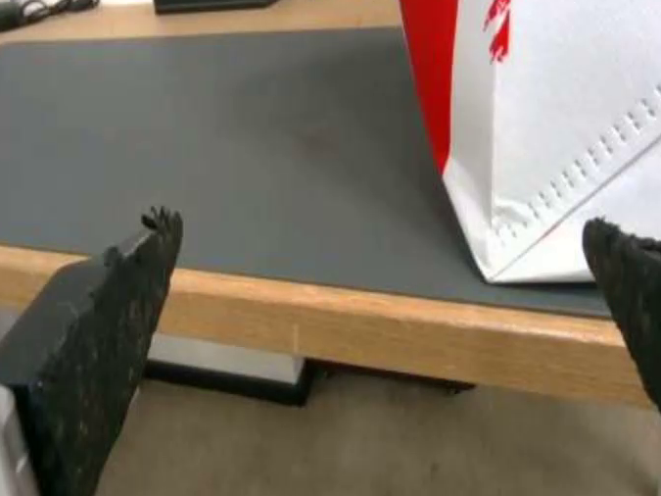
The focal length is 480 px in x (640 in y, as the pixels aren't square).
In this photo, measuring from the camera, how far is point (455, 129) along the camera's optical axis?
8.74 inches

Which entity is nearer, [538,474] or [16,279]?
[16,279]

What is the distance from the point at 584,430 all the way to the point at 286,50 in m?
0.96

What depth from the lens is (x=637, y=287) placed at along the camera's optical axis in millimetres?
100

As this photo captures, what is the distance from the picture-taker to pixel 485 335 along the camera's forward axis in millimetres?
209

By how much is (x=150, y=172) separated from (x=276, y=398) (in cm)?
96.4

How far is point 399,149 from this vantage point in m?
0.31

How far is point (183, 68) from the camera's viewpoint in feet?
1.67

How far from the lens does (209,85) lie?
0.45 meters

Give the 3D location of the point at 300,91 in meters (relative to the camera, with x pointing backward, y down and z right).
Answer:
(-0.414, -0.102, -0.027)

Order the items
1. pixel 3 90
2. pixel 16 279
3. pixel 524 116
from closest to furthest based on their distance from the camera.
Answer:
pixel 524 116
pixel 16 279
pixel 3 90

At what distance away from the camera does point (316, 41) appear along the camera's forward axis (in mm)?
538

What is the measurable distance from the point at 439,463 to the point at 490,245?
3.035 ft

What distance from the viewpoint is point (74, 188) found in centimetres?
31.7

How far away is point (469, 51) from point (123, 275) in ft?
0.53

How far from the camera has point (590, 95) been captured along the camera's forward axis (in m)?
0.18

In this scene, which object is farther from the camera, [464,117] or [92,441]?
[464,117]

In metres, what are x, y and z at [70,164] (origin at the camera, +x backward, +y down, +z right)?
(-0.348, -0.046, -0.189)

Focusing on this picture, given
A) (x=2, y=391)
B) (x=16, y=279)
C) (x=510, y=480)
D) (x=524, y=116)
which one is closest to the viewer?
(x=2, y=391)

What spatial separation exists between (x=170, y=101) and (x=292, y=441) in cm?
83.8

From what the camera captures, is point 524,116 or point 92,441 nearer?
point 92,441

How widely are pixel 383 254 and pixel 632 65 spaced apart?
0.12 metres

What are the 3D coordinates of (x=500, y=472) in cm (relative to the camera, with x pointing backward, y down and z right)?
(-102.7, 36.1, 36.5)
